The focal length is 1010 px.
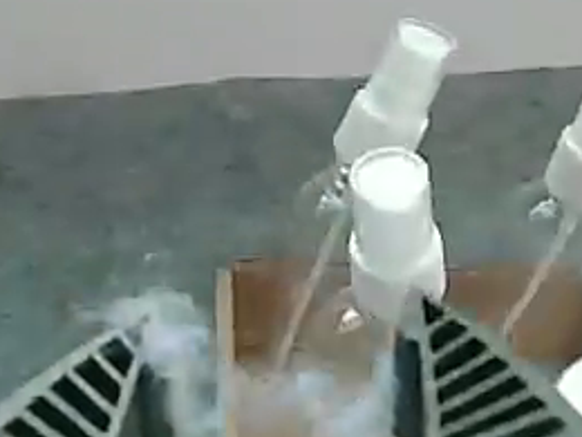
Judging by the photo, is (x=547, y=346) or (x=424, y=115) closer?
(x=424, y=115)

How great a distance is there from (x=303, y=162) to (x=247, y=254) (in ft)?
0.234

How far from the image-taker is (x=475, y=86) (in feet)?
1.765

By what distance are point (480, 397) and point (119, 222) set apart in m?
0.333

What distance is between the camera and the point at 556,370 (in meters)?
0.385

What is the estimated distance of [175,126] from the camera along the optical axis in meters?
0.483

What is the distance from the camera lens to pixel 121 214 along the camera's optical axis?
427 millimetres

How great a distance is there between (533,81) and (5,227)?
0.292 meters

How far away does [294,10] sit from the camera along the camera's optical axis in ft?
1.636

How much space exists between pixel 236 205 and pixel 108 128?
3.18 inches

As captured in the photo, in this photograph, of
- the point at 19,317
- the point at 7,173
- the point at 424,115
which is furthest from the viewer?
the point at 7,173

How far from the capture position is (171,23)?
0.486 m

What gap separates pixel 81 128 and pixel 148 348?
14.88 inches

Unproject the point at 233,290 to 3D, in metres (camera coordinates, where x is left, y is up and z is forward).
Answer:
(0.020, -0.025, 0.348)

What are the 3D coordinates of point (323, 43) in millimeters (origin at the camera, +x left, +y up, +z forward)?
(-17, 89, 515)

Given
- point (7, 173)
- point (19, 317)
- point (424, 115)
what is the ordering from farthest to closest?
point (7, 173) → point (19, 317) → point (424, 115)

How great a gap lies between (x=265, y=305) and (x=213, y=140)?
0.139m

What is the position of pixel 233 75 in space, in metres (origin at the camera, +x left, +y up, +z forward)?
(0.029, 0.073, 0.512)

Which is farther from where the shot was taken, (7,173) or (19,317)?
(7,173)

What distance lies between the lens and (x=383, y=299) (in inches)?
9.64

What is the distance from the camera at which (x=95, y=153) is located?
0.459m

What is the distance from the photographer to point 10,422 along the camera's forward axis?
0.319 feet
